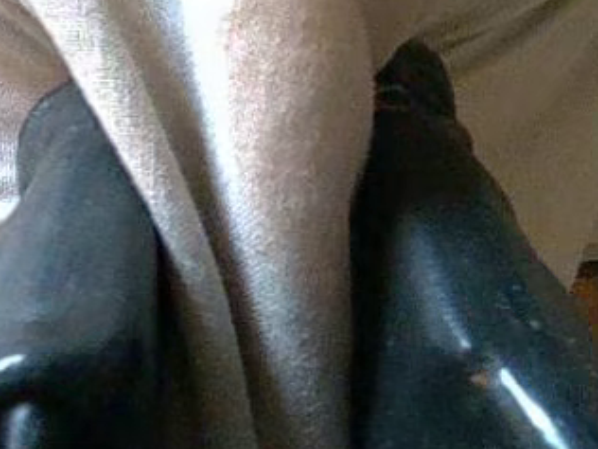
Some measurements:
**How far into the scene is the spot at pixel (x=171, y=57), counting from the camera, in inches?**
roughly 2.3in

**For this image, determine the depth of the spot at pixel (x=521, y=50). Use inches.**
roughly 4.2in

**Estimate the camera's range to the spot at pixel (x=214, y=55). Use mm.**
roughly 56mm

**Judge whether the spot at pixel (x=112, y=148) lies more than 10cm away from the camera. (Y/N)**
N

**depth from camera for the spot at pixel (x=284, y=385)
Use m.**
roughly 0.061m

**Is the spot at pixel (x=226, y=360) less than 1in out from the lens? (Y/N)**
N

